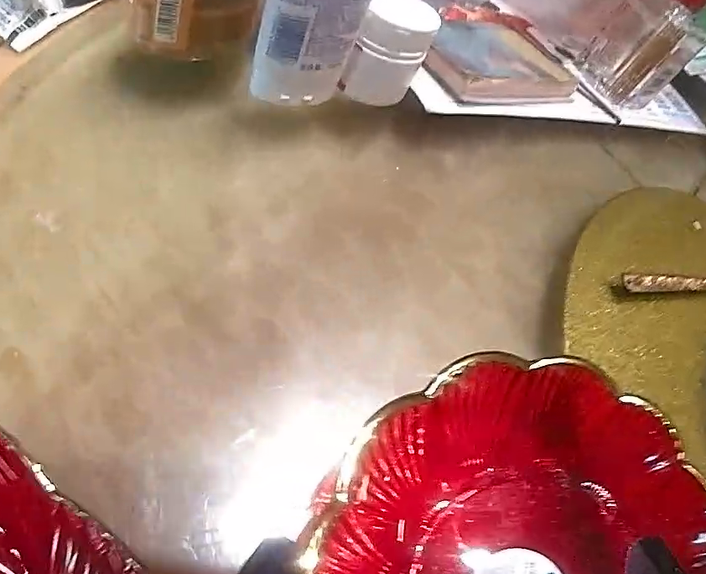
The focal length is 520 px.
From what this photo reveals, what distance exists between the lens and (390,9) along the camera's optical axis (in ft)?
0.687

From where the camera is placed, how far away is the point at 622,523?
0.501 feet

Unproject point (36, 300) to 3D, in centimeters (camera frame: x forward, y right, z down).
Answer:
(18.3, -13.0, -0.2)

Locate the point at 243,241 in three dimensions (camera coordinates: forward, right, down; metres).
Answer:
(0.218, -0.047, -0.021)

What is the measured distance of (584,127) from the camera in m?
0.333

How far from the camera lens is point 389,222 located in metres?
0.242

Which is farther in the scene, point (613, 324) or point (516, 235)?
point (516, 235)

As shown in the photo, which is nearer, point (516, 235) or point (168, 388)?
point (168, 388)

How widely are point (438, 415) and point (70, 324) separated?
0.475 ft

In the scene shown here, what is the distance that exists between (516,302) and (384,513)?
0.463 ft

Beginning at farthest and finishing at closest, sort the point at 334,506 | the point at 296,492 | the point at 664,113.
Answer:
the point at 664,113
the point at 296,492
the point at 334,506

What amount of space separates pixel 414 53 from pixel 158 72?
139mm

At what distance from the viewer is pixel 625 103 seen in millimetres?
326

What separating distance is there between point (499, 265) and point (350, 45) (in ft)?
0.420

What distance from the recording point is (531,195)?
0.918 ft

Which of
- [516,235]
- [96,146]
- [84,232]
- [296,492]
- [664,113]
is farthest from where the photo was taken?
[664,113]

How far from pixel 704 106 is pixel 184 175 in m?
0.458

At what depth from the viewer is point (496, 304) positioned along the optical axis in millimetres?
235

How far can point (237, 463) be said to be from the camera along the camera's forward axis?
173 millimetres

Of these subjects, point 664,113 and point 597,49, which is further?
point 664,113

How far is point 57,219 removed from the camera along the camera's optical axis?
202 mm

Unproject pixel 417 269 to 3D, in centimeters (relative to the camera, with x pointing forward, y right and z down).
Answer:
(23.3, 2.9, -0.8)

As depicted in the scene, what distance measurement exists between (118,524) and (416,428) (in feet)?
0.357
